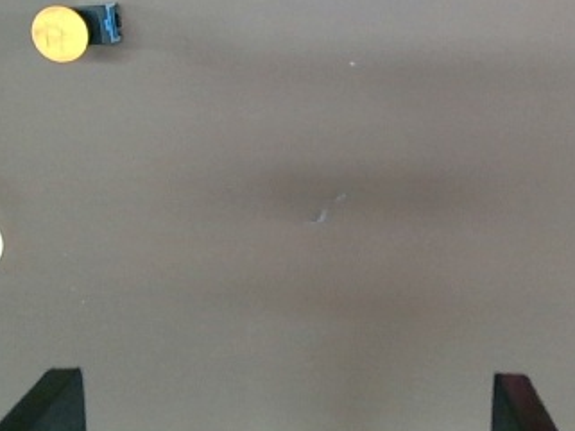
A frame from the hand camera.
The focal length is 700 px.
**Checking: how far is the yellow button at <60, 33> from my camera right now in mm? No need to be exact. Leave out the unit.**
476

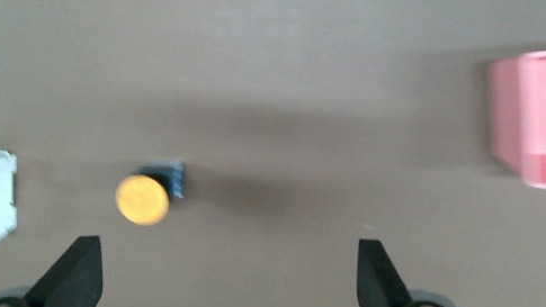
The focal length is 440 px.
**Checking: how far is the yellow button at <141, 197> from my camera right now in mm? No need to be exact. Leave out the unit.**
346

